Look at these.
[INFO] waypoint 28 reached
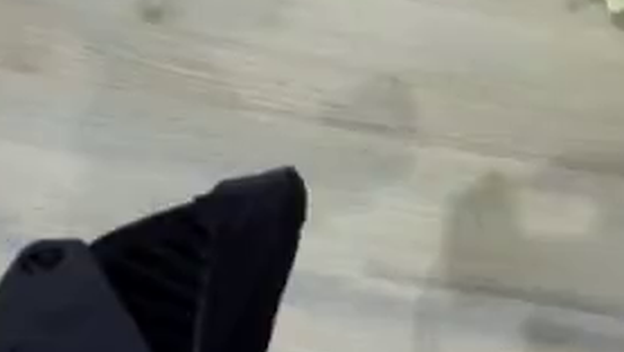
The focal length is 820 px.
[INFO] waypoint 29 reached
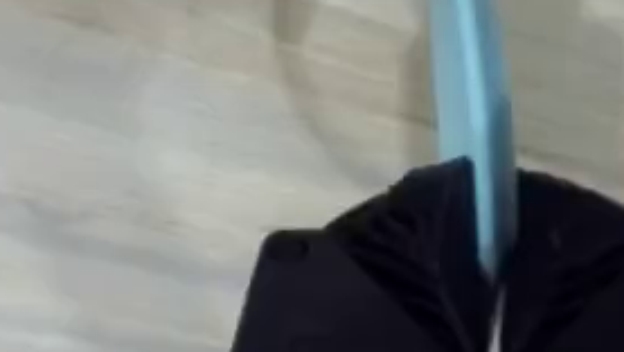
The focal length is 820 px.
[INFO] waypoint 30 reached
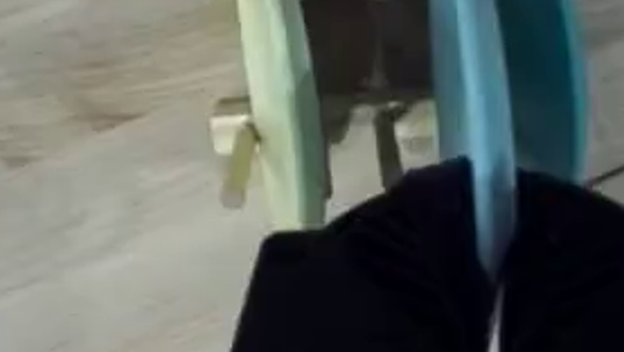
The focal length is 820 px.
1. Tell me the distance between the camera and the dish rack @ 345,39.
31.5 centimetres
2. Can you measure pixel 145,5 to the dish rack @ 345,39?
7.2 centimetres
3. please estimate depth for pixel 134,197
34.6 centimetres
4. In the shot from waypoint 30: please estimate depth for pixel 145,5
31.3 centimetres
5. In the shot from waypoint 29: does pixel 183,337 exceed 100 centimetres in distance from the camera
no
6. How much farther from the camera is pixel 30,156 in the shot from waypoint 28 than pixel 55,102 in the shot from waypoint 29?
14.7 centimetres
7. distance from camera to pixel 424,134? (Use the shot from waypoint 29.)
41.8 centimetres
